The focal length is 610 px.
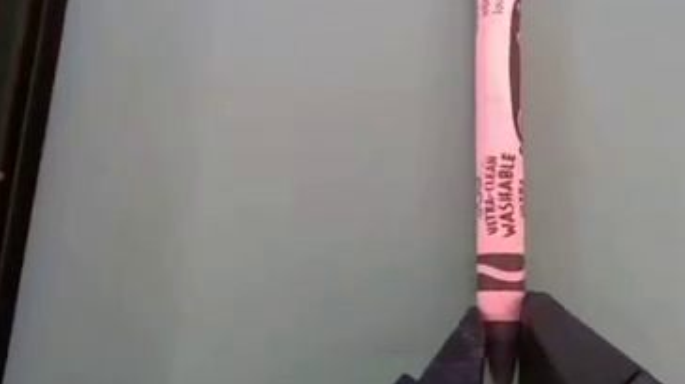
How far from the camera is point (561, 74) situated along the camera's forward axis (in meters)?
0.108

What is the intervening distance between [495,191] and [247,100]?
0.153 feet

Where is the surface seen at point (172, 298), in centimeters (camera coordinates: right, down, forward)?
(-2.8, 1.8, 10.7)

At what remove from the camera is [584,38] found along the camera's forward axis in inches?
4.29

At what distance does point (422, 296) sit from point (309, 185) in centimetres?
2.8

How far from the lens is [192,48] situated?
0.115 m

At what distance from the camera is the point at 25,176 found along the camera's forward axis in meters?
0.112

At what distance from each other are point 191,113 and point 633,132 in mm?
79

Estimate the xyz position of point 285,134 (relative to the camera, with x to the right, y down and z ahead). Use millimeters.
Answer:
(-10, -10, 110)

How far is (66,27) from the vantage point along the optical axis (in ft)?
0.385

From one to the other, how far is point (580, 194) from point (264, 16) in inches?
2.58

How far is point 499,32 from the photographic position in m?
0.103

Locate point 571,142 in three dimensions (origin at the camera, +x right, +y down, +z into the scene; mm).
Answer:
(41, -9, 106)

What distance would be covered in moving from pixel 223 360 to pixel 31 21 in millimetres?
69

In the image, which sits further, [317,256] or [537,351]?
[317,256]

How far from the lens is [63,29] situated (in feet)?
0.385

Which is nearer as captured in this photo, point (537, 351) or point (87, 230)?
point (537, 351)

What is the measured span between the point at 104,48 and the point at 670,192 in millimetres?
105

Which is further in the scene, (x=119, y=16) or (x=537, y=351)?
(x=119, y=16)

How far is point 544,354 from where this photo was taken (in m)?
0.075

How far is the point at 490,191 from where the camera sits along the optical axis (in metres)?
0.099
